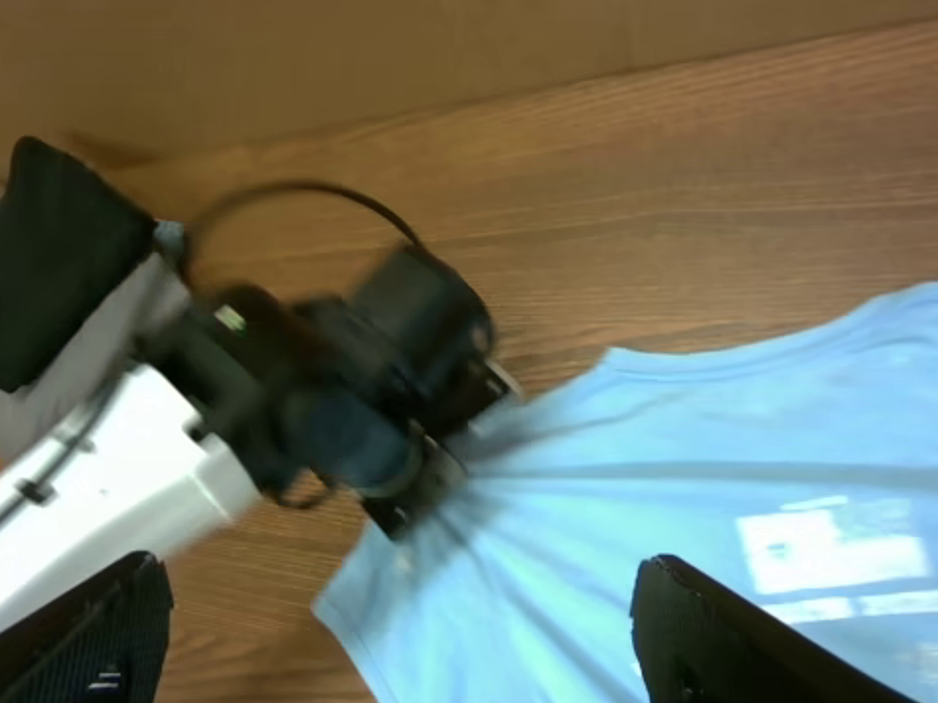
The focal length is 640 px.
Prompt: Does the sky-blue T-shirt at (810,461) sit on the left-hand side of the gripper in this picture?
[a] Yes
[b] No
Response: [b] No

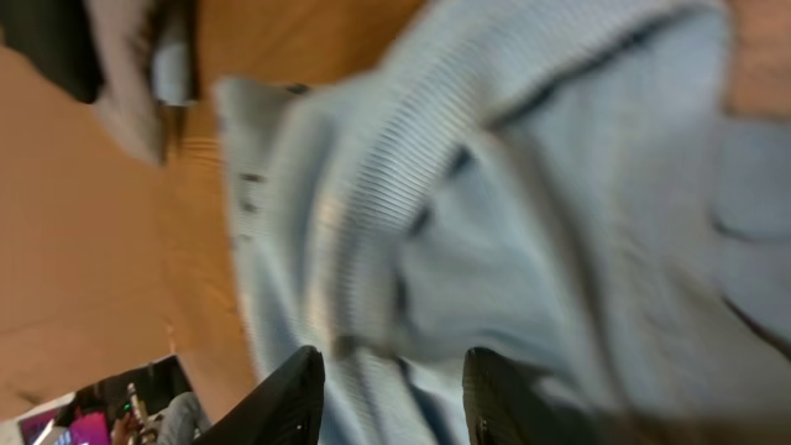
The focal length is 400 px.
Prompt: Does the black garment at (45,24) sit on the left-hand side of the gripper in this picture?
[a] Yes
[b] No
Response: [a] Yes

